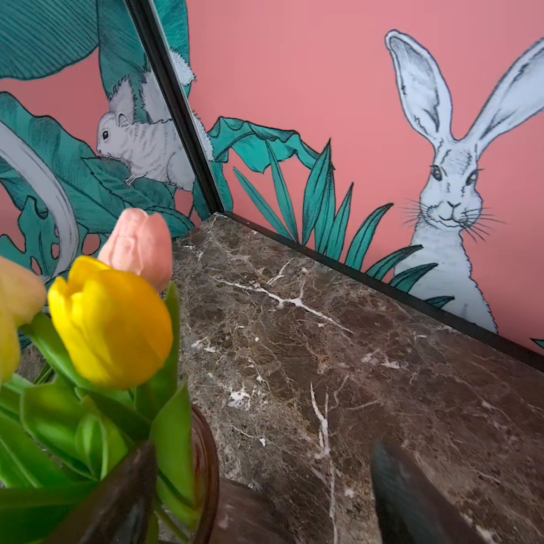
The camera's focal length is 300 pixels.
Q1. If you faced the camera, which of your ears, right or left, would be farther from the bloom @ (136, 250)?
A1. Left

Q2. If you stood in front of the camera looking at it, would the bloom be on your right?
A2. Yes

